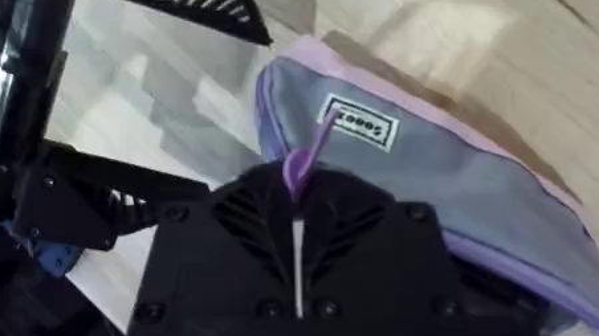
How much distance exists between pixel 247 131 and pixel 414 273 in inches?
9.99

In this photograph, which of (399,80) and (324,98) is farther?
(399,80)

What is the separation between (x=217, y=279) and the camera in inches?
4.75

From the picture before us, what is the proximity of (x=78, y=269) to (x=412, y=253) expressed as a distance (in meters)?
0.42

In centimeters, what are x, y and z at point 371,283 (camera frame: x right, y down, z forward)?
(1.8, 2.8, 12.0)

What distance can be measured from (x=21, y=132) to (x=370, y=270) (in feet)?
0.61

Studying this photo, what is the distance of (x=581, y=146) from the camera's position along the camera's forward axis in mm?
290

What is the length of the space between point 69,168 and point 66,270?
25.3cm

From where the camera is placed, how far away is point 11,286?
179.0 centimetres

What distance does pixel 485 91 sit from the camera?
0.976ft

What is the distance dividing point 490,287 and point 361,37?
170 millimetres

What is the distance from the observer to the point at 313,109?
247mm

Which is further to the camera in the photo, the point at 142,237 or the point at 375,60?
the point at 142,237

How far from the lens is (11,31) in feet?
0.65

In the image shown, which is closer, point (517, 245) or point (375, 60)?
point (517, 245)

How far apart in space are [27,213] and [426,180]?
0.668 feet

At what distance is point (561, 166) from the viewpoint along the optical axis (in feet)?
0.97

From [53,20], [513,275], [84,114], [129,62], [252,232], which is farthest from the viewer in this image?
[84,114]

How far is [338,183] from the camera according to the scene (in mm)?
163

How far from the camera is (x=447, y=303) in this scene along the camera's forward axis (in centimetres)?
11.6

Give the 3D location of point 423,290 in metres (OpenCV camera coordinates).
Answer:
(0.030, 0.029, 0.118)

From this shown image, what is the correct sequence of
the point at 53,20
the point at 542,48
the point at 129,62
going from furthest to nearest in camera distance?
the point at 129,62 > the point at 542,48 > the point at 53,20

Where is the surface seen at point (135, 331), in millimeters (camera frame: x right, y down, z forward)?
(-35, 35, 104)
